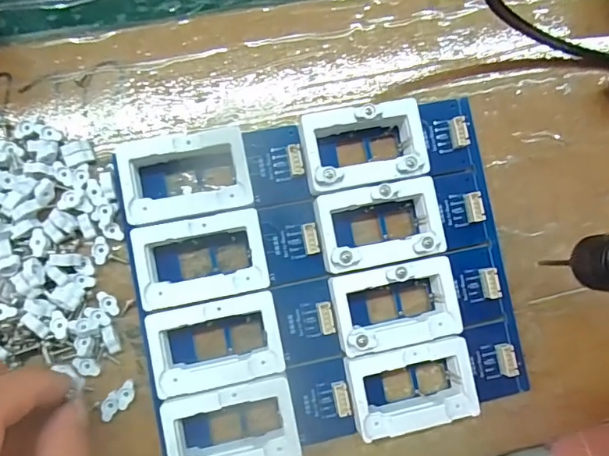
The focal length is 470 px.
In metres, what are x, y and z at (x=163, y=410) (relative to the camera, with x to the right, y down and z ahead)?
(-0.065, 0.085, 0.220)

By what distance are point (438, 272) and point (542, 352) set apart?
0.269 ft

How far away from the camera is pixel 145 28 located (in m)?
0.25

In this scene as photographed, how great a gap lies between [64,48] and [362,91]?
15.7 cm

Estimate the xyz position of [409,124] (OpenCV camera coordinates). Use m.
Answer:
(0.054, -0.053, 0.242)

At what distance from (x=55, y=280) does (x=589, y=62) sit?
1.021 ft

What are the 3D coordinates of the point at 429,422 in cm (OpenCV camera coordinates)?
(6.1, 9.6, 23.3)

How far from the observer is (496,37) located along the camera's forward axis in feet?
0.89

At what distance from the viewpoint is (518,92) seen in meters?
0.27

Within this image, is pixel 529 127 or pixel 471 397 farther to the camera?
pixel 529 127

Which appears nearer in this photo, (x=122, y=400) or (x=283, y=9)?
(x=122, y=400)

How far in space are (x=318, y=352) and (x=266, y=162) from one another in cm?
10.2

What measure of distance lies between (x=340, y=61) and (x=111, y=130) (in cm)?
12.6

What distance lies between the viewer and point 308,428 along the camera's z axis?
0.24 m

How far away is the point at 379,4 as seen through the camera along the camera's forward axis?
0.862 feet

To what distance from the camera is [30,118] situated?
0.775 feet

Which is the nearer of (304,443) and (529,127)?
(304,443)

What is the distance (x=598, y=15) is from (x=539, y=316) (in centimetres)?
18.0

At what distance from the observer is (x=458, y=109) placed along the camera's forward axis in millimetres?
261

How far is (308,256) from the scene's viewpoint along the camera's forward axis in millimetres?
245

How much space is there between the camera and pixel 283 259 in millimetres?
245
